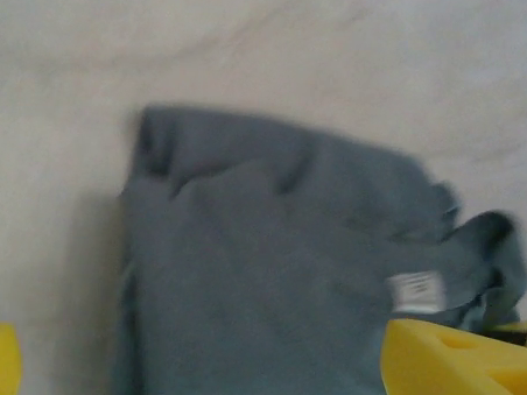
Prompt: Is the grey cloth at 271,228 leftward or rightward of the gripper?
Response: I'd say right.

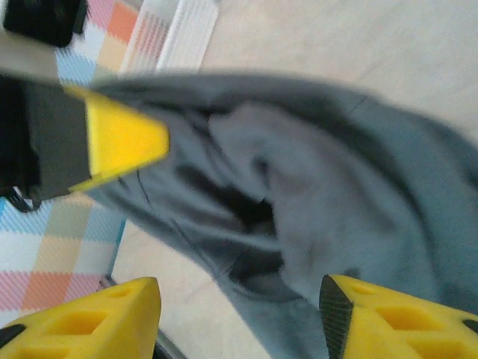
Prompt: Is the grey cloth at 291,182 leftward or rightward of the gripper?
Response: I'd say right.

